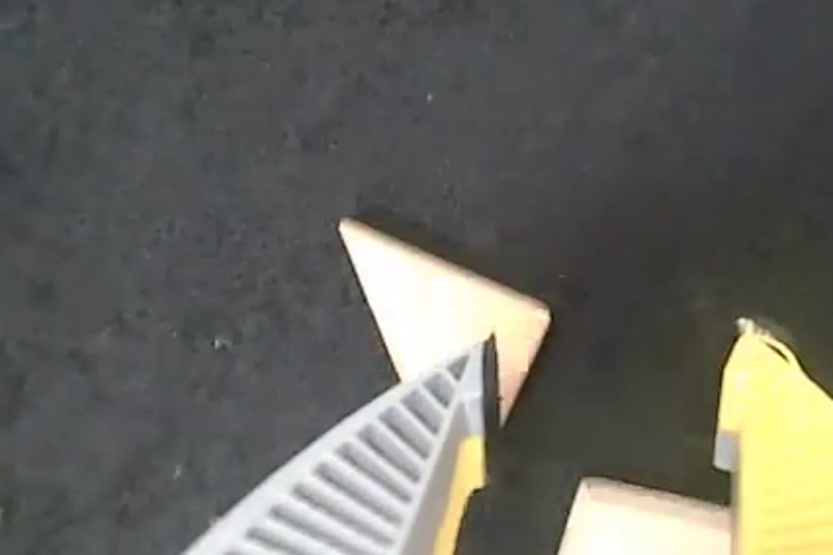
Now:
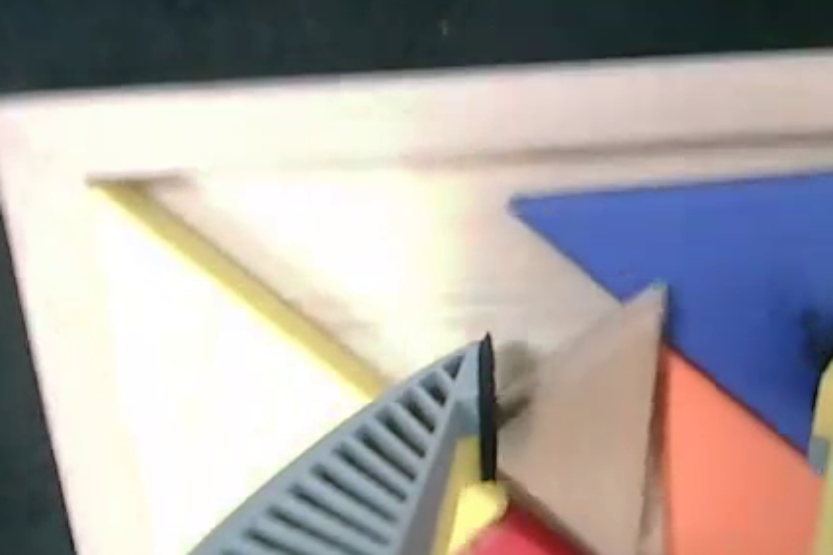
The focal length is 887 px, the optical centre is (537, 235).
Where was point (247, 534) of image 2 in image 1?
on the gripper
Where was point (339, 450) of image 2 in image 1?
on the gripper
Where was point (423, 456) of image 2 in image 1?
on the gripper
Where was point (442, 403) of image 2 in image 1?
on the gripper
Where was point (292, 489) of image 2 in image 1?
on the gripper
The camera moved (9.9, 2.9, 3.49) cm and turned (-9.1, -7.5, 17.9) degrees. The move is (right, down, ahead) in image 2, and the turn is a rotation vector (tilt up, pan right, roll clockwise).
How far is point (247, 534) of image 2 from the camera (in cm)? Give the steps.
Same point in image 1: it moves with the camera, so can't triangulate
Depth by eye ≈ 8.9 cm
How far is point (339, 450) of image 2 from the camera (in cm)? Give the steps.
Same point in image 1: it moves with the camera, so can't triangulate
Depth by eye ≈ 10.2 cm
